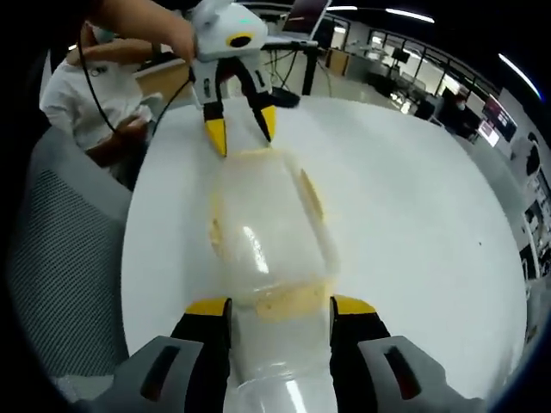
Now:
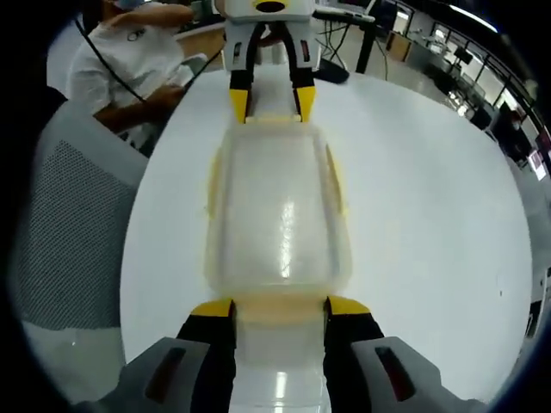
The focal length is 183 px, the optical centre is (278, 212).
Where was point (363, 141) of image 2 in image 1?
[323, 152]
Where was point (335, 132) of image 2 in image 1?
[298, 149]
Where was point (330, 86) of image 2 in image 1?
[285, 111]
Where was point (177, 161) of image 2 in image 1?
[162, 191]
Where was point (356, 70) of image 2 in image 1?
[303, 93]
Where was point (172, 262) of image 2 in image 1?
[176, 285]
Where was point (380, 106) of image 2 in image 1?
[331, 121]
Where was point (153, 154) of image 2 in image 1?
[135, 188]
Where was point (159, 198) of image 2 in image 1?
[150, 227]
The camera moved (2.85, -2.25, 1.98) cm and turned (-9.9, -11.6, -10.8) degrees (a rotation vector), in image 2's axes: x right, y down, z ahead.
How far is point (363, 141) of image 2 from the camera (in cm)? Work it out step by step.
Same point in image 1: (323, 152)
Lens distortion: too large to triangulate
Estimated depth ~ 20.6 cm
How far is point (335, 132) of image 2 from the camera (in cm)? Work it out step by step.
Same point in image 1: (298, 149)
Lens distortion: too large to triangulate
Estimated depth ~ 21.1 cm
